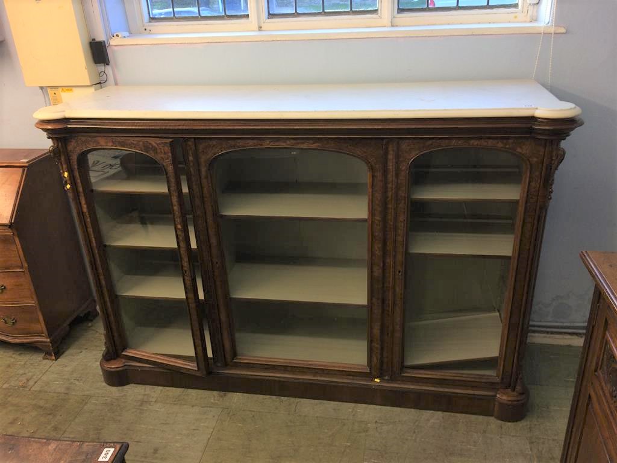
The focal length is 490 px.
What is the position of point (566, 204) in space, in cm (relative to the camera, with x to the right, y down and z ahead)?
(113, -12, 215)

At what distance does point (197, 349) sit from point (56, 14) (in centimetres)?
155

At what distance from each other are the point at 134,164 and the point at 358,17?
115 centimetres

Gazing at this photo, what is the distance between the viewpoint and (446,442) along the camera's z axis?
1911 mm

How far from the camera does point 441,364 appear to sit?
2023 millimetres

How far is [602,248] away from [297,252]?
137cm

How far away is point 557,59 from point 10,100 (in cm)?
249

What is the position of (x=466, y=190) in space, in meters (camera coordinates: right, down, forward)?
(0.56, -0.15, 1.74)

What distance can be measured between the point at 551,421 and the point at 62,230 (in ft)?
7.90

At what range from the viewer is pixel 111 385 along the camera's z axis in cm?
227

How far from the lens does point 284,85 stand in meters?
2.12

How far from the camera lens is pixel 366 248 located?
6.21ft

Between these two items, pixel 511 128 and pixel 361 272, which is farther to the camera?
pixel 361 272

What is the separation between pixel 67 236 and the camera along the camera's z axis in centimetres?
252

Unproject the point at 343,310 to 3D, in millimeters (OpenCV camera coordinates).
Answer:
(155, 347, 2156)

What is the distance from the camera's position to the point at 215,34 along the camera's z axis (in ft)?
7.16

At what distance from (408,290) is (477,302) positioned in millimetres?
360

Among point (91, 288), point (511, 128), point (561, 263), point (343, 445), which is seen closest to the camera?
point (511, 128)

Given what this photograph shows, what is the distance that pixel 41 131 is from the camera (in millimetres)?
2438

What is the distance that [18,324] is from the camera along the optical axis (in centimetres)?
240

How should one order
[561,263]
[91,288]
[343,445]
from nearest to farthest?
[343,445] < [561,263] < [91,288]

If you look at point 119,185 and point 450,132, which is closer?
point 450,132

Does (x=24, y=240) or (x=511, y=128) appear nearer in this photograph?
(x=511, y=128)
